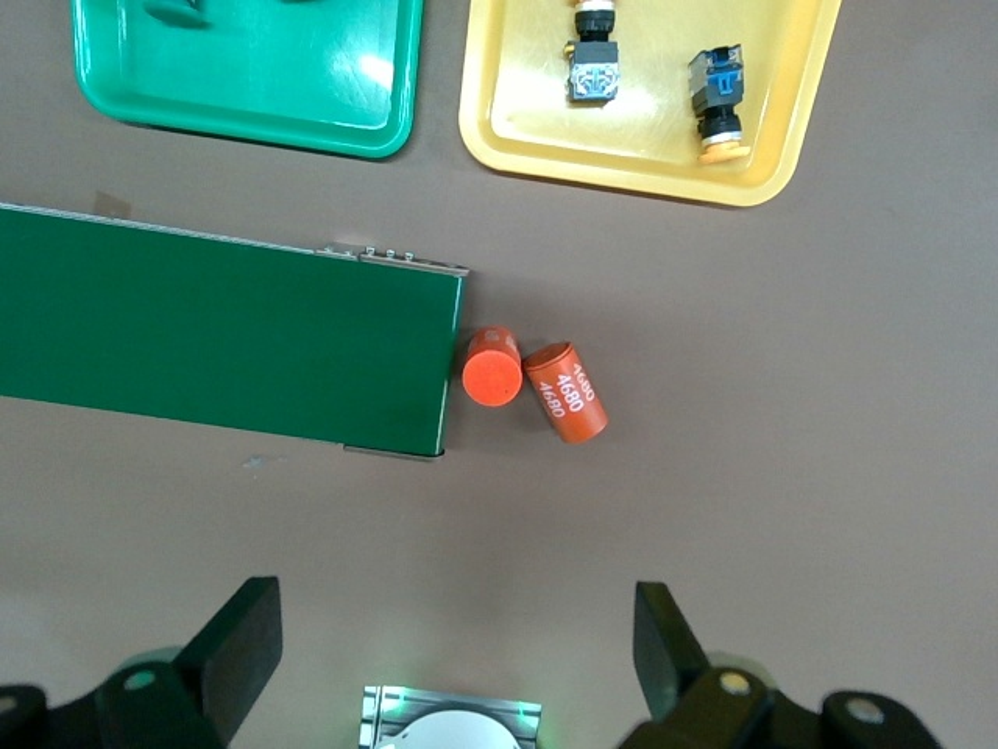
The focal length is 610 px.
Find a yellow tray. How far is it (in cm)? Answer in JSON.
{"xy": [515, 156], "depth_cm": 46.8}
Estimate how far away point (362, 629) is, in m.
0.637
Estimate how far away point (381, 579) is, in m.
0.617
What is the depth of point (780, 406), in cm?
55.8
